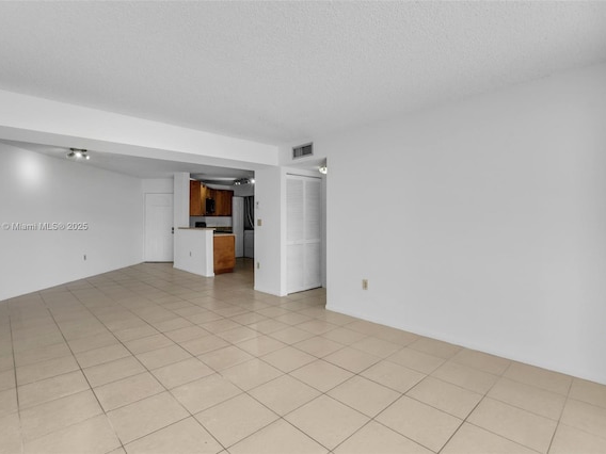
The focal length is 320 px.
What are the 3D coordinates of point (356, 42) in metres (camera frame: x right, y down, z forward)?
(0.35, -1.23, 2.12)

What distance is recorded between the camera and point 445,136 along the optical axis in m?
3.32

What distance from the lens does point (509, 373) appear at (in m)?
2.69

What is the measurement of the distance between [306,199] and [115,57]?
3.68m

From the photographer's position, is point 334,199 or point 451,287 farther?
point 334,199

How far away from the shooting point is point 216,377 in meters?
2.56

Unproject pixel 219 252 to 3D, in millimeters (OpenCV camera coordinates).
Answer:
(-1996, 594, 7450)

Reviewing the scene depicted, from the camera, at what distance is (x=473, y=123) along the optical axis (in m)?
3.14

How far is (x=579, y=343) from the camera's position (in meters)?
2.63

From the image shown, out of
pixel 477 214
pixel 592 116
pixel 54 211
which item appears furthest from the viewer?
pixel 54 211

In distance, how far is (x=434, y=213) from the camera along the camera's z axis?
3412 millimetres

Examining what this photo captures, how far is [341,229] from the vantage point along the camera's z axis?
4334mm

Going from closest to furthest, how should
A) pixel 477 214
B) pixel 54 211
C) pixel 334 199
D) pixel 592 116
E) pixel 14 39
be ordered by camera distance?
pixel 14 39 → pixel 592 116 → pixel 477 214 → pixel 334 199 → pixel 54 211

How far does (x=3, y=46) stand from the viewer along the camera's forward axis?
2.08 m

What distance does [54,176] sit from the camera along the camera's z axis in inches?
229

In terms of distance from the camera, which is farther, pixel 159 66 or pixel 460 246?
pixel 460 246

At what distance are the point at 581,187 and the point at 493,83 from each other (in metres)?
1.12

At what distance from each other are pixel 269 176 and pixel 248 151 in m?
0.69

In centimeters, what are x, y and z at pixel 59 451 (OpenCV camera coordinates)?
(-136, 125, 172)

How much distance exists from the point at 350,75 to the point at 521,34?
1.14m

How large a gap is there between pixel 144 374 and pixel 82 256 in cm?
520

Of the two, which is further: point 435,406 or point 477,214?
point 477,214

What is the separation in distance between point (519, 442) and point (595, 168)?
2.09 metres
